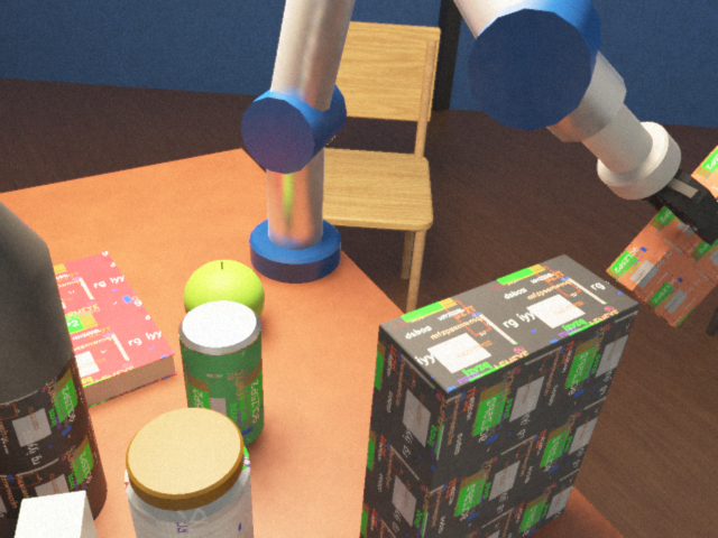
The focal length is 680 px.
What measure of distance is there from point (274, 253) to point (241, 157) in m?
0.330

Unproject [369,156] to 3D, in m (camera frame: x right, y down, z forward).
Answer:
(0.033, -0.347, 2.101)

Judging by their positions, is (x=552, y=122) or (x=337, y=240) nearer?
(x=552, y=122)

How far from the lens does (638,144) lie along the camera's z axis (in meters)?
0.553

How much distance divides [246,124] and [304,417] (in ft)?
1.008

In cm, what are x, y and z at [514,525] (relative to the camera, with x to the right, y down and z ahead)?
(11.7, 19.4, 51.6)

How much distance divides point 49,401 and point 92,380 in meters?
0.177

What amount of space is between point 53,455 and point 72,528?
0.484 feet

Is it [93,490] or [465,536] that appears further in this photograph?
[93,490]

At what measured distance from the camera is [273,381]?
67.2 centimetres

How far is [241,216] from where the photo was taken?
36.36 inches

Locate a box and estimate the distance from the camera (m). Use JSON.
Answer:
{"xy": [490, 404], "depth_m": 0.395}

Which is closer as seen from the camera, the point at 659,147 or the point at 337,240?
the point at 659,147

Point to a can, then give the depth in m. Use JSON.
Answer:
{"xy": [224, 363], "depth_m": 0.535}

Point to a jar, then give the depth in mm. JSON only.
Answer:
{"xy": [190, 478], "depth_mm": 403}

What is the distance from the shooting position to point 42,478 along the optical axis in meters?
0.474

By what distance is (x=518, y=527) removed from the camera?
52.4 centimetres

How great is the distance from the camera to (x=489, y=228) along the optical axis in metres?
2.684

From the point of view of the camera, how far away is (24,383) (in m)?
0.428

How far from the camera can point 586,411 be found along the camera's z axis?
1.574ft
